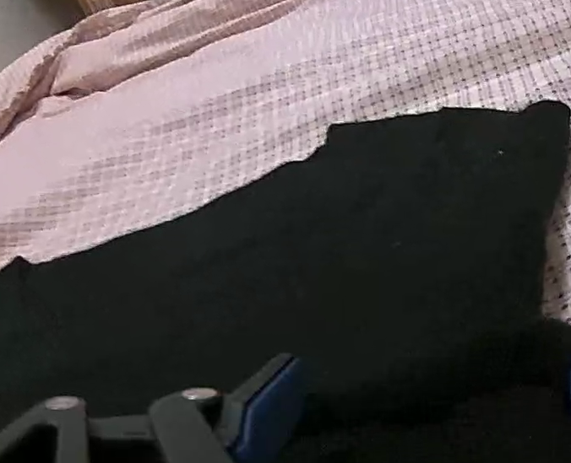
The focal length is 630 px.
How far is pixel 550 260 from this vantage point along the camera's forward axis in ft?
0.656

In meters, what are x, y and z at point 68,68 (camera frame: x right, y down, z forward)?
(-0.407, -0.288, 1.074)

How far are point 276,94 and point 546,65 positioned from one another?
0.726 ft

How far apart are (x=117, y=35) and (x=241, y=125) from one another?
27.59 inches

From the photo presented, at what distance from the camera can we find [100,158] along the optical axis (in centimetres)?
54.7

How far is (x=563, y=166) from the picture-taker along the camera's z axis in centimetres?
23.6

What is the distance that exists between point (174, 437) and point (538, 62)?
0.333 meters

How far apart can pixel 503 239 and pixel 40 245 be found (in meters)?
0.410

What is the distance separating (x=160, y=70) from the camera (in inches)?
36.92

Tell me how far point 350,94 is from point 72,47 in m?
0.876

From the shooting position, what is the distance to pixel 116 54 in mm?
1042

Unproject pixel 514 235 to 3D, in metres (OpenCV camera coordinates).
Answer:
(0.078, 0.001, 0.204)

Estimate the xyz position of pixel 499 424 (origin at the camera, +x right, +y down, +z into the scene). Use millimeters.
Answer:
(51, 48, 141)

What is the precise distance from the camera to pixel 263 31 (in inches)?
32.86

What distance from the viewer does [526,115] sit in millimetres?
274

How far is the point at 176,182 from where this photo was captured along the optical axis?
45.4 cm

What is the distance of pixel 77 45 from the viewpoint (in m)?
1.115
